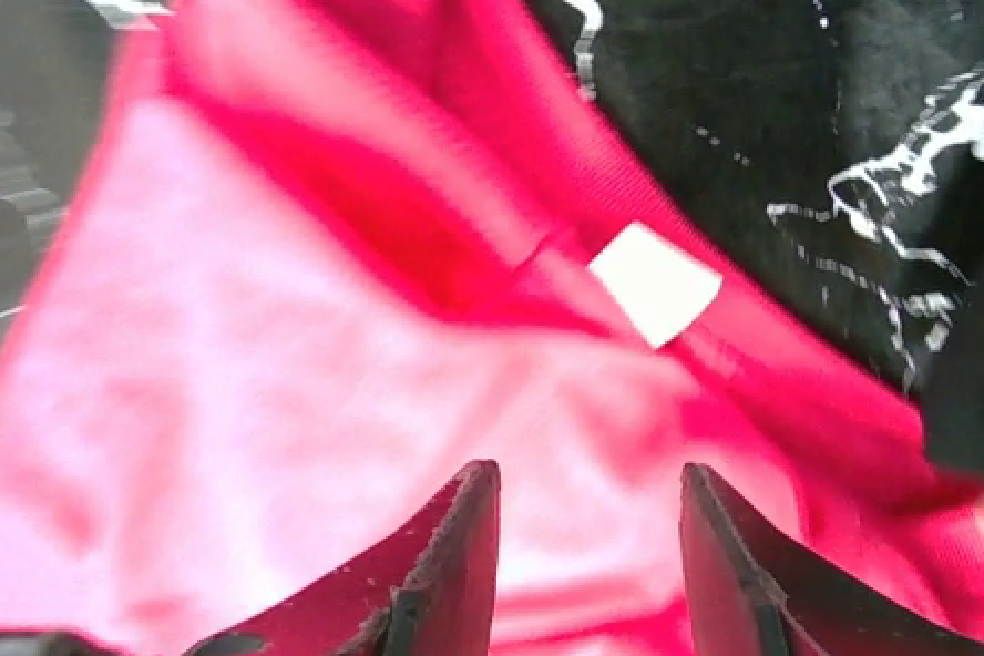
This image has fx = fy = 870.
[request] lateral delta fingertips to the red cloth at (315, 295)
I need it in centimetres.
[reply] left by 5.4
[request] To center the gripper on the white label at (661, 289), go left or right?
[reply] right
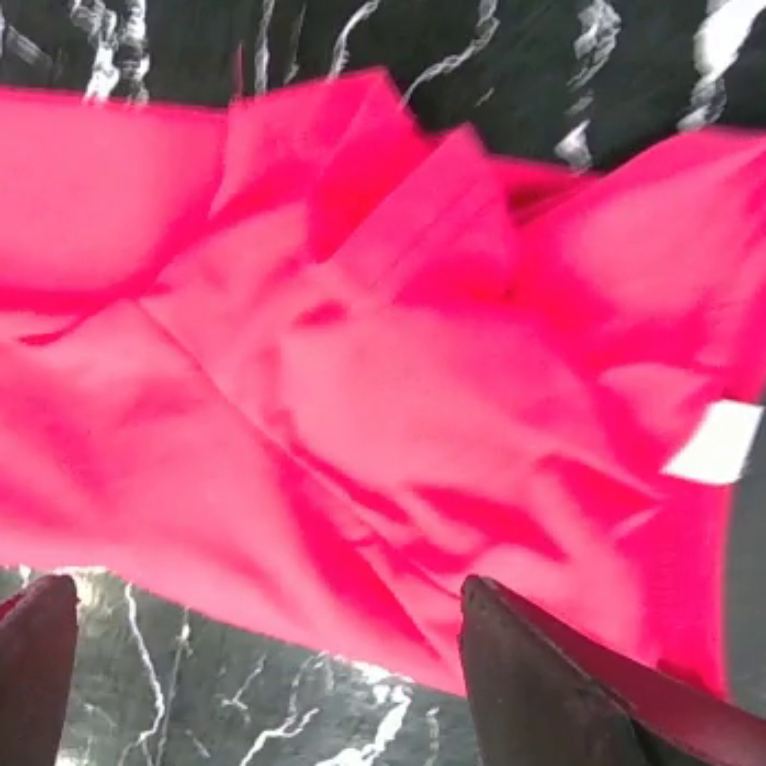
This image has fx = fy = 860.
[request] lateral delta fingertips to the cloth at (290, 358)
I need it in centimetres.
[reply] right by 0.8
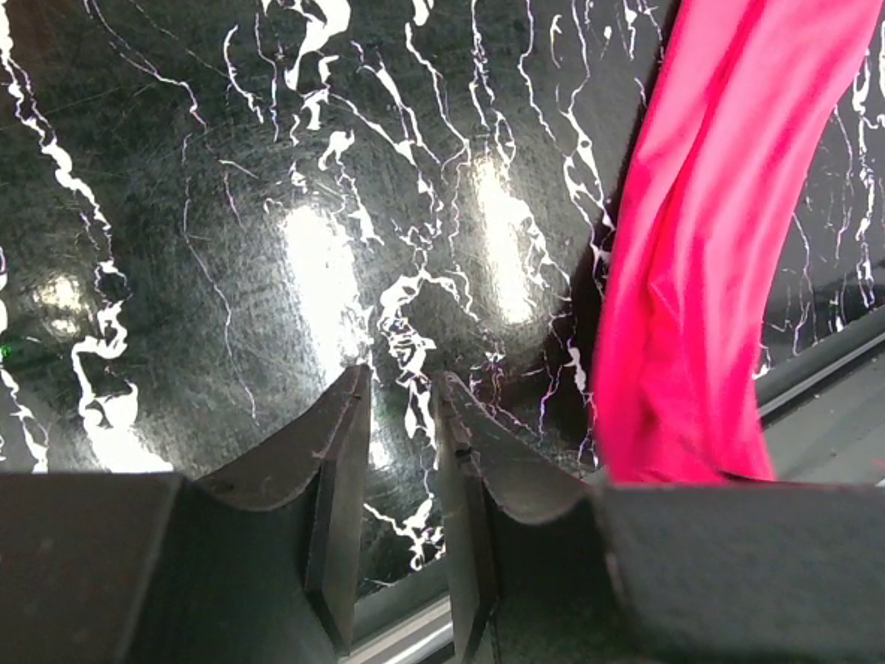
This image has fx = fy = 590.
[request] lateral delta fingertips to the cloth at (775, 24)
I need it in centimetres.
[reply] right by 23.8
